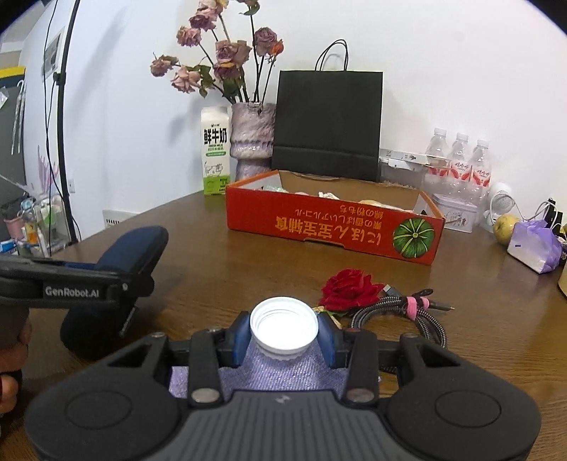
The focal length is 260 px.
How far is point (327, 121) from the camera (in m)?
0.536
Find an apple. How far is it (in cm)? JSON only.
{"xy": [504, 227], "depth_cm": 41.3}
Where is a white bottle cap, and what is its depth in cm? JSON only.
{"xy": [283, 320], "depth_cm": 14.0}
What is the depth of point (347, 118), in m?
0.517
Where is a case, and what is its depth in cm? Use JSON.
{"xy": [135, 244], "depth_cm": 20.5}
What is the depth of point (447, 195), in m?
0.538
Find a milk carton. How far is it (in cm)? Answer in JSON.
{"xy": [214, 152], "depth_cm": 60.9}
